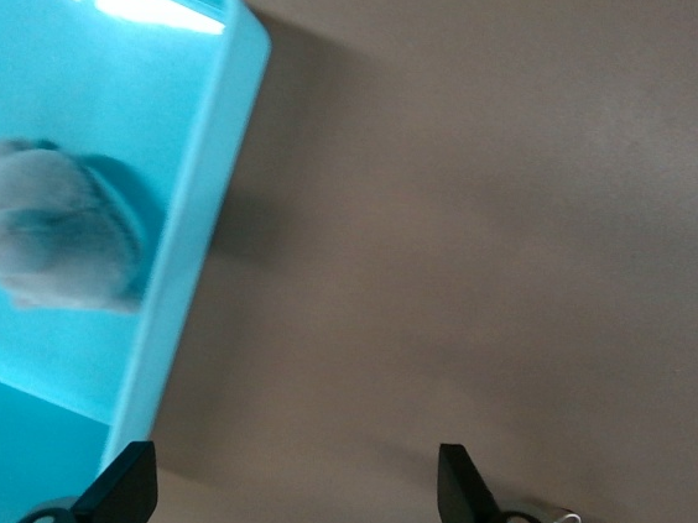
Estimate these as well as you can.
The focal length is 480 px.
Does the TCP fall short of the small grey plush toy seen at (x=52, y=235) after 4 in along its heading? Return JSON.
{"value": false}
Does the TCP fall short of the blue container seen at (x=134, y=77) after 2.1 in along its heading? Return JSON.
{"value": true}
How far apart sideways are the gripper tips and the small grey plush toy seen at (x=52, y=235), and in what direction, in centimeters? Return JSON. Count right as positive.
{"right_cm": -12}
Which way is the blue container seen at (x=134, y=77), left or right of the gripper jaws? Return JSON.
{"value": "left"}
